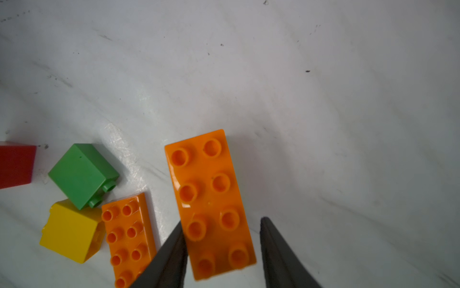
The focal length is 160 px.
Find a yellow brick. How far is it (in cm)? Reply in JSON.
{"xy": [74, 229], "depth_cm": 12.2}
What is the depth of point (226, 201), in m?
0.08
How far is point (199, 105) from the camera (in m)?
0.14
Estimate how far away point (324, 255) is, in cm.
13.1
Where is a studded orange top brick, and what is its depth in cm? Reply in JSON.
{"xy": [206, 191], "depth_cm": 7.7}
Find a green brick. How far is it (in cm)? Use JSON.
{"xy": [83, 174], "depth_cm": 12.4}
